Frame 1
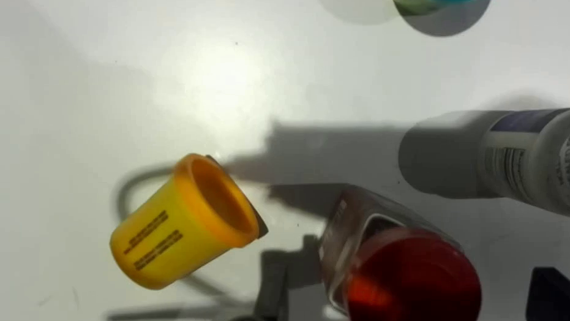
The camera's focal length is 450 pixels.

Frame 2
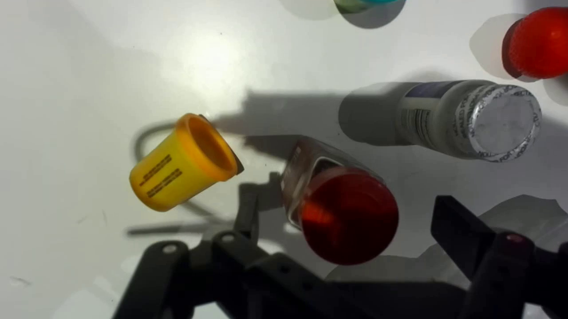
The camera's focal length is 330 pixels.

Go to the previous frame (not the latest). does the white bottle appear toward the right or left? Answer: right
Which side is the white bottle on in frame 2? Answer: right
